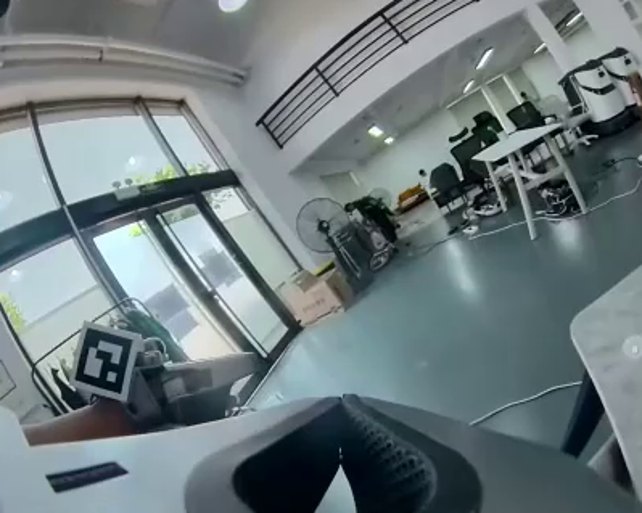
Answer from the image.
<question>The spot at <560, 182> closer than 1 m to the lens?</question>
<answer>no</answer>
<question>Estimate the camera's range to the spot at <312, 258>. (in m) Answer in a sentence.</question>
<answer>Relative to the camera, the spot at <312, 258> sits at a depth of 4.09 m.</answer>
<question>Out of the spot at <375, 55> and the spot at <388, 293>, which is closer in? Answer in a sentence.</question>
<answer>Of the two, the spot at <375, 55> and the spot at <388, 293>, the one nearest the camera is the spot at <388, 293>.</answer>
<question>What's nearer the camera in this picture, the spot at <224, 89> or the spot at <179, 193>? Answer in a sentence.</question>
<answer>Between the spot at <224, 89> and the spot at <179, 193>, the one closer to the camera is the spot at <179, 193>.</answer>
<question>For the log: distance between the spot at <250, 171> and the spot at <312, 258>? (in m) Answer in a sentence.</question>
<answer>The direct distance between the spot at <250, 171> and the spot at <312, 258> works out to 1.78 m.</answer>
